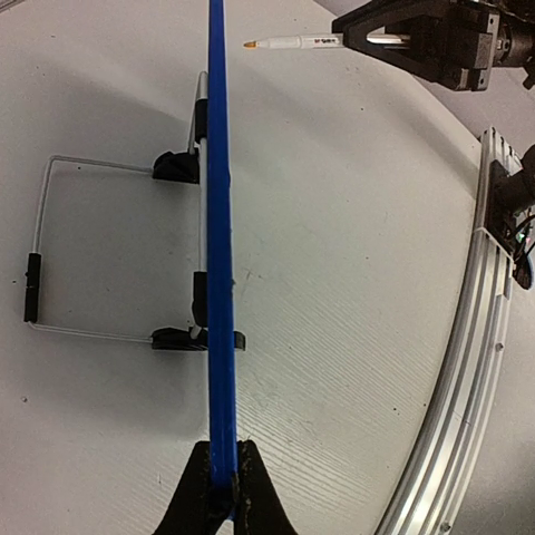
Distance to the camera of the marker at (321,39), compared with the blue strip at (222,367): farther.
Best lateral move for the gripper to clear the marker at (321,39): left.
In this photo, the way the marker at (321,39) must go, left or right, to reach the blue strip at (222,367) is left.
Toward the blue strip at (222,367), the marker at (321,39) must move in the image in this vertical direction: down.
